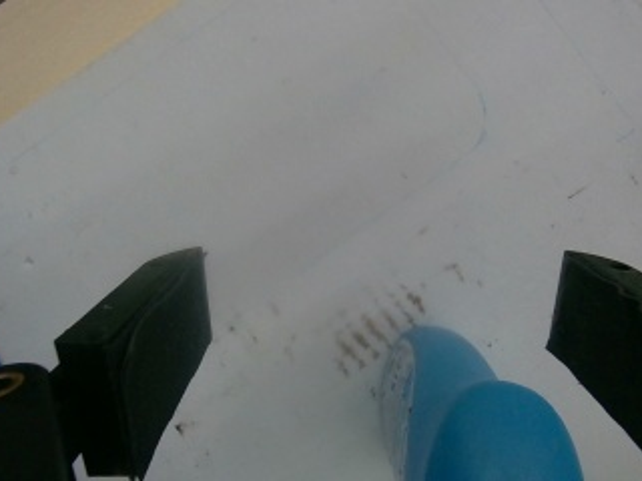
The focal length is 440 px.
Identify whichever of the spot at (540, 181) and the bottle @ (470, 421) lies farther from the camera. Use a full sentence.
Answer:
Between the spot at (540, 181) and the bottle @ (470, 421), the object deeper in the scene is the spot at (540, 181).
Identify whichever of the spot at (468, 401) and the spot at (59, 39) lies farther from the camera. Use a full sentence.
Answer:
Between the spot at (468, 401) and the spot at (59, 39), the object deeper in the scene is the spot at (59, 39).
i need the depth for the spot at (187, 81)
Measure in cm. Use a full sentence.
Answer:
From the lens, the spot at (187, 81) is about 31 cm away.
